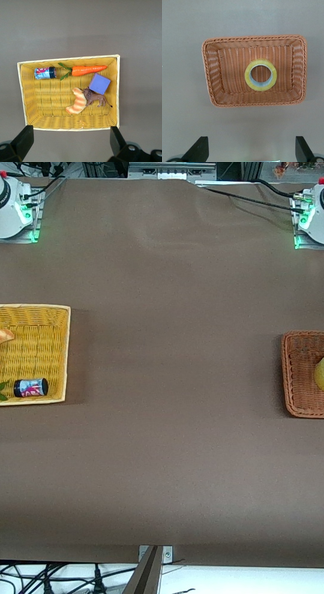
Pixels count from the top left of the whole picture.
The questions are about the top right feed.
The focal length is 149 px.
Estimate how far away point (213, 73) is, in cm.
52.2
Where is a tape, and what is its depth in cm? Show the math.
Position in the image: (260, 86)
Edges: (244, 74), (276, 74)
Apparent size = 276 - 244 = 32 px
Real size ≈ 11.1 cm
Distance from the camera = focal length * real size / apparent size = 149 * 11.1 / 32 = 51.7 cm
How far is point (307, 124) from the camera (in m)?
0.634
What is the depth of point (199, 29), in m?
0.518
